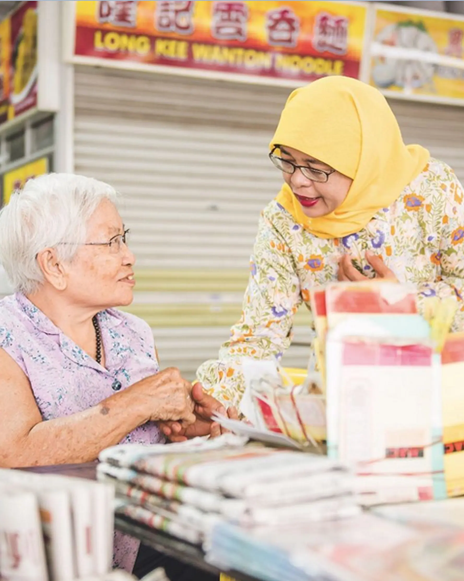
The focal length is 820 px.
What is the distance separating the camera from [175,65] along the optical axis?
585 cm

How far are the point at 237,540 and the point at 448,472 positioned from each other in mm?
501

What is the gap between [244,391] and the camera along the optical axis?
2400 millimetres

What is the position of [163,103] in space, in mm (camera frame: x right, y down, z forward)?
(-508, -1388, 6055)

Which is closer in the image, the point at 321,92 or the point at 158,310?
the point at 321,92

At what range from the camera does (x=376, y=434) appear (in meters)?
1.42

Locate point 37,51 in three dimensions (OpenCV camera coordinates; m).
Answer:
(-1.34, -1.65, 5.63)

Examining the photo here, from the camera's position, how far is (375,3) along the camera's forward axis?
6316 mm

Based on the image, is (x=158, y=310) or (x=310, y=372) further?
(x=158, y=310)

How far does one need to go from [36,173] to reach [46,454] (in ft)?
14.5

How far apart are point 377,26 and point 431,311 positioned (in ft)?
17.5

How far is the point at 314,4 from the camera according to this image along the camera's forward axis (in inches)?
241

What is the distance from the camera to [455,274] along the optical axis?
103 inches

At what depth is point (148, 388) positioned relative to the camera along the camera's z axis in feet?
7.06

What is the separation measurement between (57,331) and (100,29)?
150 inches

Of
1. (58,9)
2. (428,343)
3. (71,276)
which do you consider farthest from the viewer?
(58,9)

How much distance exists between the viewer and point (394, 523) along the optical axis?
1.28 m

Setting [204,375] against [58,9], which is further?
[58,9]

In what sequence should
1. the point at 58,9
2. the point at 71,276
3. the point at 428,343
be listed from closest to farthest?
the point at 428,343 → the point at 71,276 → the point at 58,9

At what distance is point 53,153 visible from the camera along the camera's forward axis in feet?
19.2

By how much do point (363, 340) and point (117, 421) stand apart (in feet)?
2.77

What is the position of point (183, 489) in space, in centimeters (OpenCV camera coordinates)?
(-8, 32, 131)

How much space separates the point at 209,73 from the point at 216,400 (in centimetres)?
411
